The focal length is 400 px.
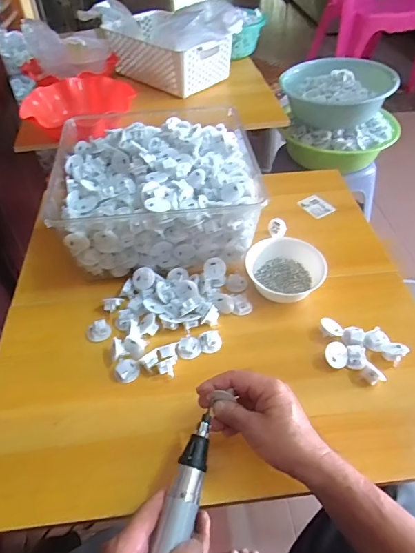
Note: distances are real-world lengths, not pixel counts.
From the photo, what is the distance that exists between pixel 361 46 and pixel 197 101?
120.8 cm

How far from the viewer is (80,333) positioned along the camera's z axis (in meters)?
0.568

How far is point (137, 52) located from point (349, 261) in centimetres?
68.5

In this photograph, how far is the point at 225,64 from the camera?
975 mm

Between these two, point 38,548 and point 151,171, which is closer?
point 151,171

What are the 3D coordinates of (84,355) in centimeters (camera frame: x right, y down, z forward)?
(-16.6, 10.7, 54.7)

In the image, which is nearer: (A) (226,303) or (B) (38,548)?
(A) (226,303)

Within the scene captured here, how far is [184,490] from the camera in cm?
38.6

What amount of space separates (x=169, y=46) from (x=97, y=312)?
0.610 m

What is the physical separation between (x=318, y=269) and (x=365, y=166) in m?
0.672

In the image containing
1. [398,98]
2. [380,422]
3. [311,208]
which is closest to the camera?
[380,422]

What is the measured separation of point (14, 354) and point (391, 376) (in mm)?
494

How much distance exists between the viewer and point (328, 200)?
0.772 metres

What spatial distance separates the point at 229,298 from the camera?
0.578 metres

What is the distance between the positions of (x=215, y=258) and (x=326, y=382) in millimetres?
232

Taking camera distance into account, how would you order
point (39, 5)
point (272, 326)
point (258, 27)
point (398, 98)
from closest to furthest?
point (272, 326) < point (258, 27) < point (39, 5) < point (398, 98)

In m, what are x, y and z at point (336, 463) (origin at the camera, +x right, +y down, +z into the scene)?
(0.119, 0.172, 0.374)

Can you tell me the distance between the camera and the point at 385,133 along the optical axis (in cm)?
105.3

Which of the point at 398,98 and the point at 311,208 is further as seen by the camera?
the point at 398,98

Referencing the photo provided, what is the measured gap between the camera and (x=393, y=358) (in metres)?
0.524

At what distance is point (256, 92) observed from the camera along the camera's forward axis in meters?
0.958

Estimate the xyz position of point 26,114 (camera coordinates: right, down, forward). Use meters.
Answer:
(-0.347, -0.311, 0.775)

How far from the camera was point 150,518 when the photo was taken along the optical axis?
14.73 inches
